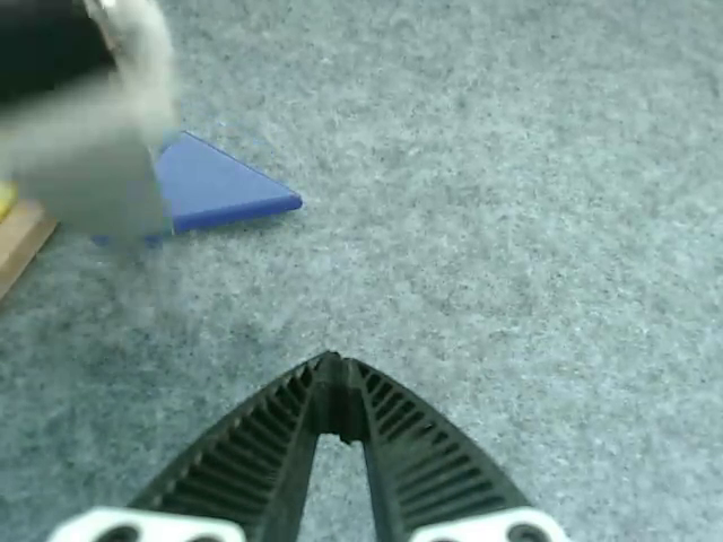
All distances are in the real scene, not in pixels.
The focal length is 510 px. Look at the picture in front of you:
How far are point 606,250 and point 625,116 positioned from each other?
0.07 m

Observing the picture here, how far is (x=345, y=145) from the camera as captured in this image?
19.2 centimetres

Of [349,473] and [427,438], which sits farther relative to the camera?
[349,473]

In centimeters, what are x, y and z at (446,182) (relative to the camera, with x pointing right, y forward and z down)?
(2.7, 19.2, -3.4)

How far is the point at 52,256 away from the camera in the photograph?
0.527 feet

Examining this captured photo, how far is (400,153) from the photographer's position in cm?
19.4

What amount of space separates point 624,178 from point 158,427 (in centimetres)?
19.1

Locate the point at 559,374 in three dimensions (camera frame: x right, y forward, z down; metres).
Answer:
(0.062, 0.171, 0.034)

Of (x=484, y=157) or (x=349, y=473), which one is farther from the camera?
(x=484, y=157)

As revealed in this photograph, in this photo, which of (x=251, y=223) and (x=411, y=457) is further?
(x=251, y=223)

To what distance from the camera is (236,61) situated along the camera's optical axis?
199 millimetres

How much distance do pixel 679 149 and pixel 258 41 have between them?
0.18m

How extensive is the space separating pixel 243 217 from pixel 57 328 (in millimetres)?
64

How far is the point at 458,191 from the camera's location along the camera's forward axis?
192 millimetres

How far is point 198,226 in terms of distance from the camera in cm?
16.6

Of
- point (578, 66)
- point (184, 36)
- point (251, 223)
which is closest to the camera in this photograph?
point (251, 223)

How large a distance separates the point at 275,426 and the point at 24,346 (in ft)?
0.32

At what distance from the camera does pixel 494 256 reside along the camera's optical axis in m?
0.18

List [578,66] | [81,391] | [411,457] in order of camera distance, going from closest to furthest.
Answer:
[411,457] < [81,391] < [578,66]

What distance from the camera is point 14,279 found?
0.510 ft

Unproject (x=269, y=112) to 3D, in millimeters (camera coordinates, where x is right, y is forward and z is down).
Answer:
(-39, 192, -60)

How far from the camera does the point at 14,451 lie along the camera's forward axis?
0.14 meters

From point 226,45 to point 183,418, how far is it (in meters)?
0.14
